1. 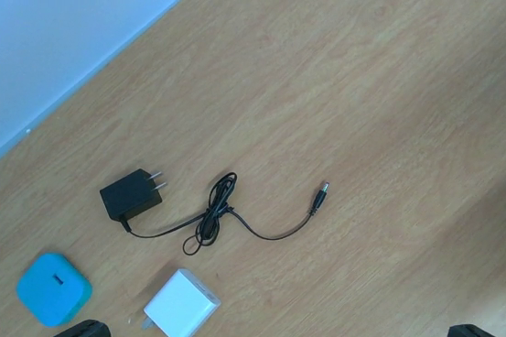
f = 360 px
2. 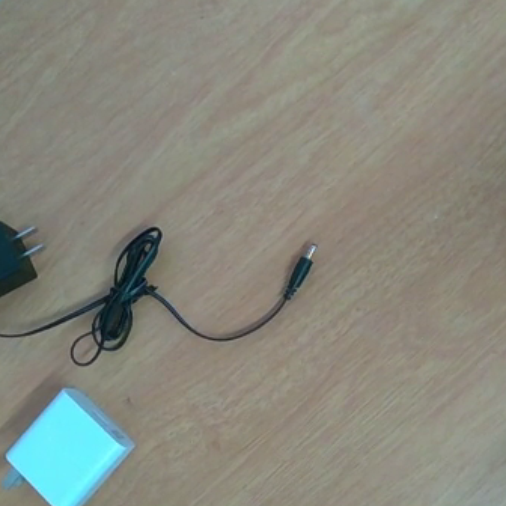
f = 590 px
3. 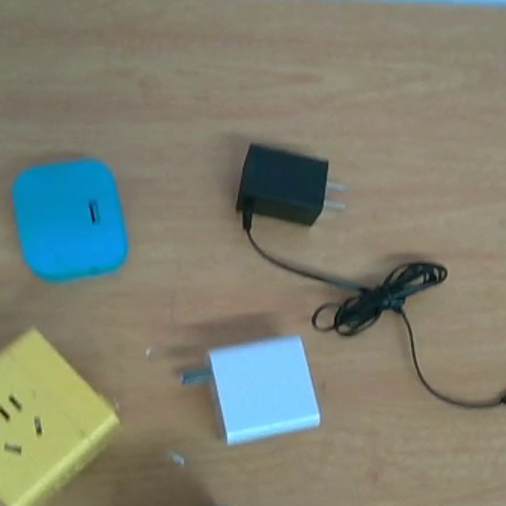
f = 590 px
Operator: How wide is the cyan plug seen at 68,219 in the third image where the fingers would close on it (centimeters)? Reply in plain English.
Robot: 5.8 cm wide.
